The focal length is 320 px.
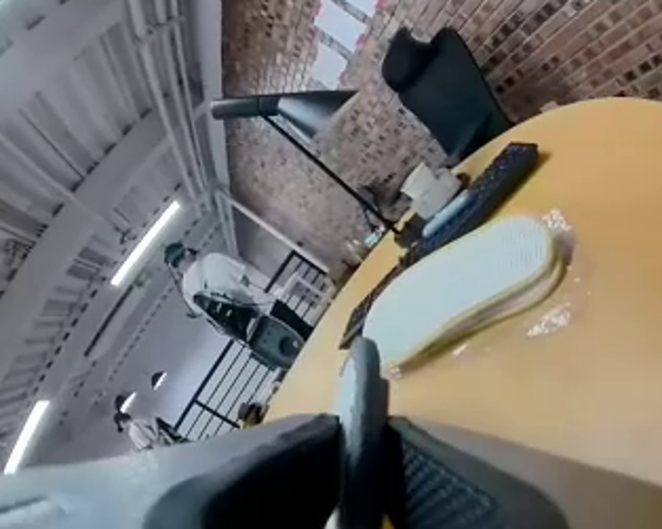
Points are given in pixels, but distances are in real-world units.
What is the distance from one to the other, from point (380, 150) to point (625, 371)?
2.397 meters

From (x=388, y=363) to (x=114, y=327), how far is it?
17.978 ft

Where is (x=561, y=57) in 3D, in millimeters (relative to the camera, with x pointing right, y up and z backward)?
(989, 914, -1030)

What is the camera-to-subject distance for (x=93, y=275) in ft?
12.614

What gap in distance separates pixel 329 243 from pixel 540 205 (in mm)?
4309

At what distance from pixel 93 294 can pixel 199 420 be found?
2468mm

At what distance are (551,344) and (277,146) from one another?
331.4 centimetres

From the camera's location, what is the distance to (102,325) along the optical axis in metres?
4.338

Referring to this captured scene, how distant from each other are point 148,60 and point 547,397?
2773mm

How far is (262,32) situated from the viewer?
6.323 feet

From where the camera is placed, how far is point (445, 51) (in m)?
1.036

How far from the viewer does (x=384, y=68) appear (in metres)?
1.308

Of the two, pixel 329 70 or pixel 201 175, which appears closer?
pixel 329 70

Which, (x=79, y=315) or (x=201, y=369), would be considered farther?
(x=201, y=369)

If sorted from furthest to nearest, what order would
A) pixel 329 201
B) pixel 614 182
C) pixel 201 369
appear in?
pixel 201 369, pixel 329 201, pixel 614 182

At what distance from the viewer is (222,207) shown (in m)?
5.758

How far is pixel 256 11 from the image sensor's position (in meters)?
1.784

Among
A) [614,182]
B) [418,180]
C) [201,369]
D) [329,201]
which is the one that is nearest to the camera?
[614,182]

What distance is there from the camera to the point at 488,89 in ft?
3.389

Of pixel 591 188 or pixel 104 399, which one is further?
pixel 104 399

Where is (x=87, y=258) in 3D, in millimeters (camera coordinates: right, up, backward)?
(-3020, 72, -3489)

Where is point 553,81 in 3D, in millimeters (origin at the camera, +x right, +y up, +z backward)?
(1014, 860, -1142)

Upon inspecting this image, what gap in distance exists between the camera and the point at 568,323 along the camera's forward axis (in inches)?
7.80
